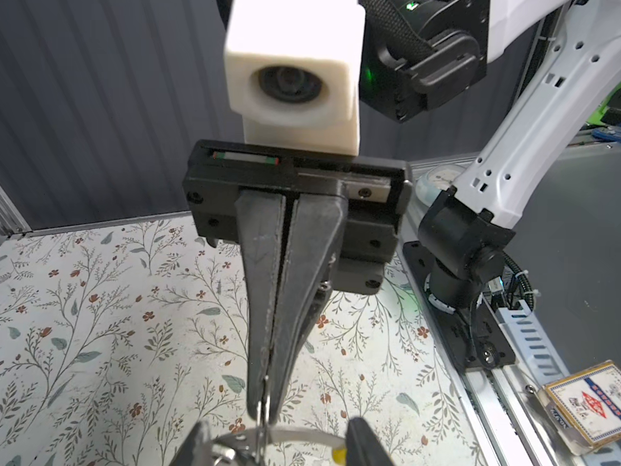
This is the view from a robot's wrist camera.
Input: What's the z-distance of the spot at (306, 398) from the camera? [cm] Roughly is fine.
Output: 41 centimetres
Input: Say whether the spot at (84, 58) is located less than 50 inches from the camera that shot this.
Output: yes
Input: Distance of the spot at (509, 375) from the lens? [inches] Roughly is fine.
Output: 17 inches
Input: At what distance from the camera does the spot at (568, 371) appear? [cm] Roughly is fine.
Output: 43 centimetres
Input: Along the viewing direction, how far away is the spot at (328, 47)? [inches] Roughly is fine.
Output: 3 inches
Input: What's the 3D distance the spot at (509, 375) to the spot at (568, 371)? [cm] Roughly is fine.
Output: 7 centimetres
